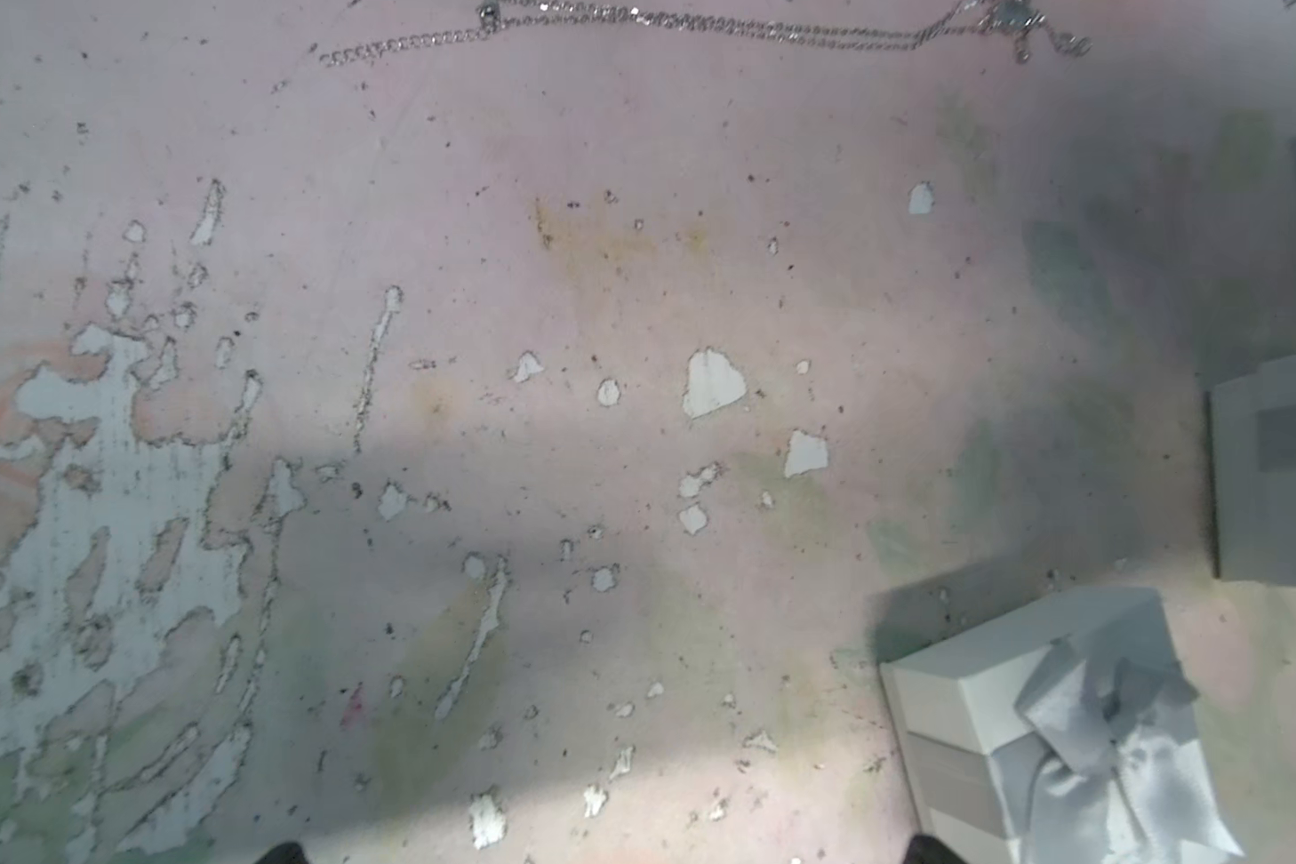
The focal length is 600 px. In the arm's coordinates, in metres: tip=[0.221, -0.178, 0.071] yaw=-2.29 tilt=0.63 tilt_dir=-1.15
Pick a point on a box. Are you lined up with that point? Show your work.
Box: pixel (1062, 769)
Going straight down, the gripper lands at: (538, 748)
Offset right in the picture ≈ 0.123 m
Offset up in the picture ≈ -0.004 m
Picture right, in the arm's axes = (cos(yaw), sin(yaw)) = (cos(-2.29), sin(-2.29)) = (-0.659, -0.752)
Picture up, in the arm's axes = (-sin(yaw), cos(yaw)) = (0.752, -0.659)
Move = offset right · picture right + offset up · picture up = 0.123 · (-0.659, -0.752) + (-0.004) · (0.752, -0.659) = (-0.084, -0.090) m
Goal = tip + move = (0.221, -0.178) + (-0.084, -0.090) = (0.137, -0.268) m
Length of the move = √((-0.084)² + (-0.090)²) = 0.123 m
Lined up (within 0.02 m)? 0.123 ≥ 0.02, so no
